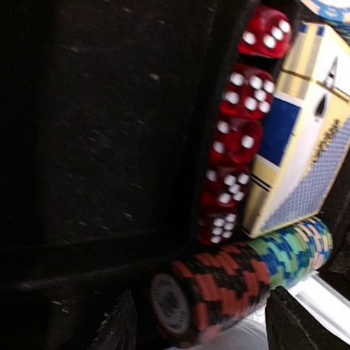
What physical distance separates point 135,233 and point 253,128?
0.183 ft

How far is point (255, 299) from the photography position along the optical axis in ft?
0.29

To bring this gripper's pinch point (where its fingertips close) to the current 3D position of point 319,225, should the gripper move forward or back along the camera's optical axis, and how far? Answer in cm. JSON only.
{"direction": "forward", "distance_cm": 3.8}

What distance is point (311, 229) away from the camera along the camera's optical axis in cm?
12.8

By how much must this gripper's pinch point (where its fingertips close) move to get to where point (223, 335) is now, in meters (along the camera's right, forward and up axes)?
(0.013, 0.014, -0.031)

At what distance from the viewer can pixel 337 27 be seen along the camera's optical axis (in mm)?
75

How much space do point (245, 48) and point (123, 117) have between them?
4.3 centimetres

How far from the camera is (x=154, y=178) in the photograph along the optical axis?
8.4cm

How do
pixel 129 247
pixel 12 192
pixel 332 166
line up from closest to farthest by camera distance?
1. pixel 12 192
2. pixel 129 247
3. pixel 332 166

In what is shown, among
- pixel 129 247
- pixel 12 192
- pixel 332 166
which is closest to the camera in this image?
pixel 12 192

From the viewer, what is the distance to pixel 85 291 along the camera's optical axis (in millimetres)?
89

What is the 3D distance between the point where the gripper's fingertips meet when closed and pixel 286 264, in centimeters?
4.4

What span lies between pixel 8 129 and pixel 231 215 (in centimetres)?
7.9

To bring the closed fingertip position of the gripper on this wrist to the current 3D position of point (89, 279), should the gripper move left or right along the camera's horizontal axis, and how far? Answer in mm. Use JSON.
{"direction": "left", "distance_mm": 37}

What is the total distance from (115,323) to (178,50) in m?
0.09

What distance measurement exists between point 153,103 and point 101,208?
37 mm

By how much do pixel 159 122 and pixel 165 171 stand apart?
0.02 metres

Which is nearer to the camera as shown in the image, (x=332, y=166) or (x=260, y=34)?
(x=260, y=34)

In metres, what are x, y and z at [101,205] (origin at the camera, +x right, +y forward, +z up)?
(-0.024, 0.077, -0.010)

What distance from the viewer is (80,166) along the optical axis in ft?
0.22

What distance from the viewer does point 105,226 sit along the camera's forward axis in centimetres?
8.2

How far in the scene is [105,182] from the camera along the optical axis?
75mm

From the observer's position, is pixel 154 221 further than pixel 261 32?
Yes

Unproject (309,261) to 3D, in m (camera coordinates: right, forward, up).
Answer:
(0.072, 0.115, -0.047)

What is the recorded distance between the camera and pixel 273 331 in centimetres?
7.5

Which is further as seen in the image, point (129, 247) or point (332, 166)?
point (332, 166)

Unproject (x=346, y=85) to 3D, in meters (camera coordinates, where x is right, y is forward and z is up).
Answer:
(0.071, 0.083, 0.038)
